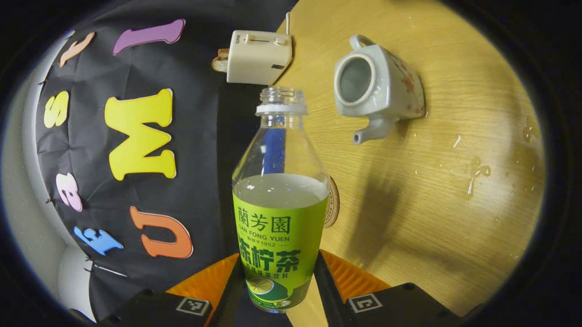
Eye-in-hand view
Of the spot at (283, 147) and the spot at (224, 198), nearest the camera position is the spot at (283, 147).
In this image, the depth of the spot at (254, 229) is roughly 3.5 in.
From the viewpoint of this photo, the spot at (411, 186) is 5.9 in away.
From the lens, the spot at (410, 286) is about 2.4 in away.
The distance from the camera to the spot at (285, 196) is 3.4 in.
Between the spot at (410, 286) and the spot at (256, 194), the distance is 4.1 in.
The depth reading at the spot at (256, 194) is 3.4 in.
